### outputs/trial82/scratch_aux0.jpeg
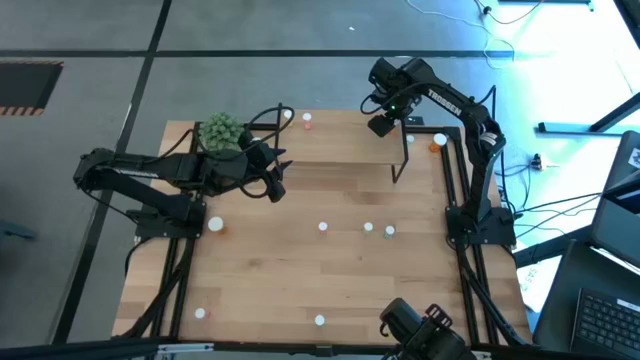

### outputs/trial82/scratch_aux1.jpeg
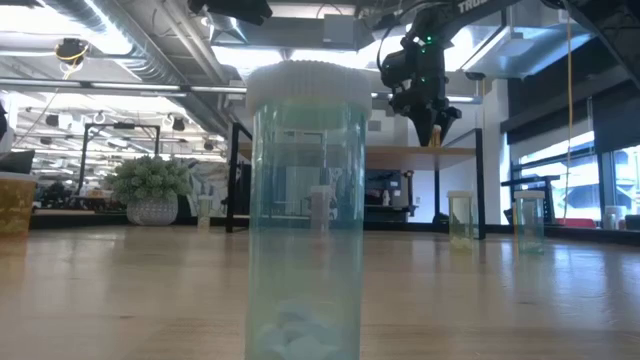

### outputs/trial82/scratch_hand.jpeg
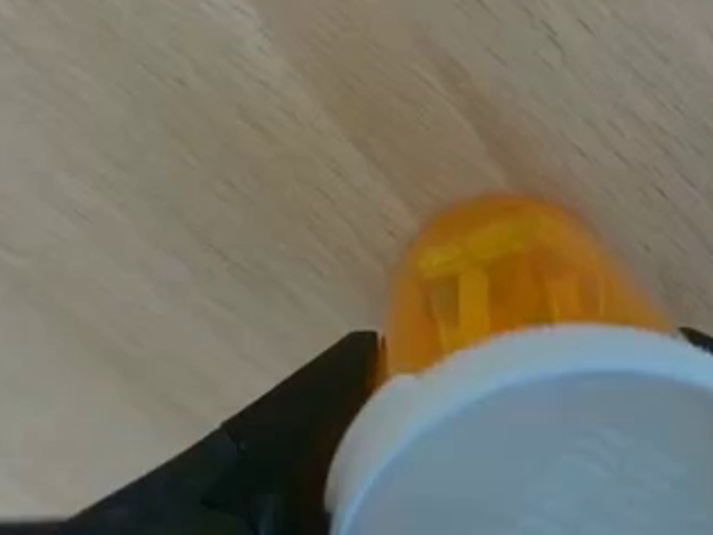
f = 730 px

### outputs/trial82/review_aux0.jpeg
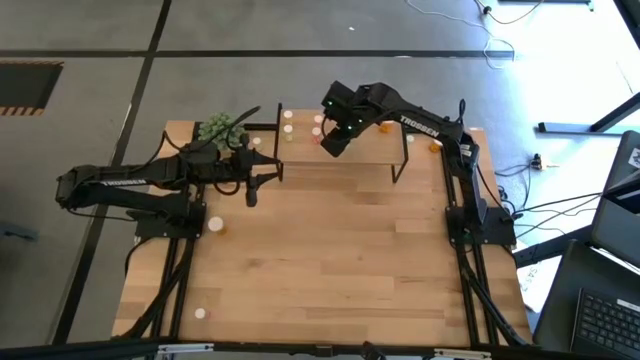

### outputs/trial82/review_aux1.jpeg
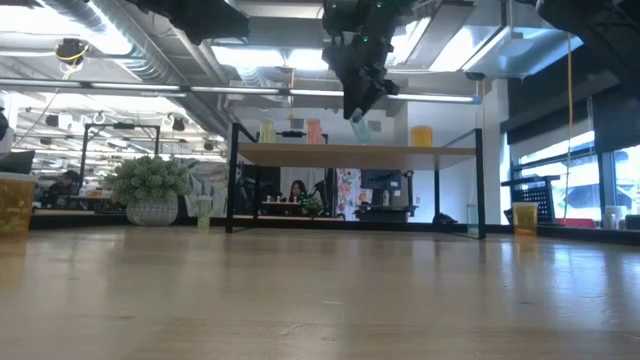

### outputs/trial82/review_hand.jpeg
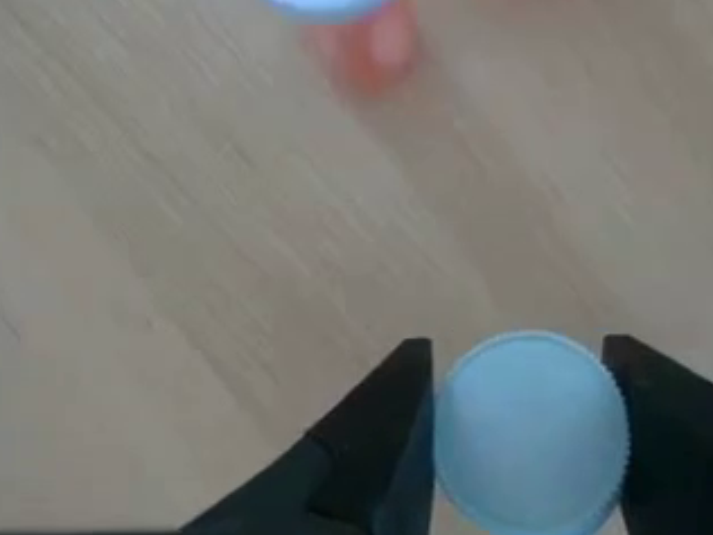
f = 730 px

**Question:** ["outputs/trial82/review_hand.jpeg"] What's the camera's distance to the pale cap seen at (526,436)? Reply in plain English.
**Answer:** The range from the camera to the pale cap seen at (526,436) is 0.087 m.

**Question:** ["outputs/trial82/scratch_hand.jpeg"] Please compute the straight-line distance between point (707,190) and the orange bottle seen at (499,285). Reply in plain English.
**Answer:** Taking depth into account, point (707,190) and the orange bottle seen at (499,285) are 0.040 m apart.

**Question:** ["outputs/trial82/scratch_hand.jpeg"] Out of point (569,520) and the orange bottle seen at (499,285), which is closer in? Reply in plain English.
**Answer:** Looking at point (569,520) and the orange bottle seen at (499,285), what sits nearer the lens is point (569,520).

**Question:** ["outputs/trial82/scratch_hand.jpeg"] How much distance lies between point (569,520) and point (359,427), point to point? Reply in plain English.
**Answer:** The estimated distance from point (359,427) to point (569,520) is 0.022 m.

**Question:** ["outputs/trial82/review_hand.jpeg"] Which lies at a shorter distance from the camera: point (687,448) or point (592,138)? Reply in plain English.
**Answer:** Of point (687,448) and point (592,138), the camera is closer to point (687,448).

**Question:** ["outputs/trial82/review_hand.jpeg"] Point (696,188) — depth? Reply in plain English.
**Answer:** Seen from the camera, point (696,188) lies at a depth of 0.154 m.

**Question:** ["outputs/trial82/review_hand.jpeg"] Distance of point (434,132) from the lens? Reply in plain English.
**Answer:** Point (434,132) sits 0.161 m from the camera.

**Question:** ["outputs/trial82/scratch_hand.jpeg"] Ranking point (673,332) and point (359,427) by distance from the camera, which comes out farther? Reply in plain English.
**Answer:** Depth comparison of point (673,332) and point (359,427): the farther is point (673,332).

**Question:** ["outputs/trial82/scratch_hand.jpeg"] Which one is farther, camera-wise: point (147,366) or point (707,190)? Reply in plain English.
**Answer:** Checking point (147,366) against point (707,190), the farther from the camera turns out to be point (147,366).

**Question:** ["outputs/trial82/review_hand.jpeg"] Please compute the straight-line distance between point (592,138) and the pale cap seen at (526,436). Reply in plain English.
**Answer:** The segment joining point (592,138) and the pale cap seen at (526,436) has a length of 0.091 m.

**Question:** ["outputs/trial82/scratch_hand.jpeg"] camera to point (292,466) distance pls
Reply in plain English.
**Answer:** The z-distance from the camera to point (292,466) is 0.069 m.

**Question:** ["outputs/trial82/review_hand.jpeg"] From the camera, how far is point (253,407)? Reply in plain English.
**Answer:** The distance between the lens and point (253,407) is 0.172 m.

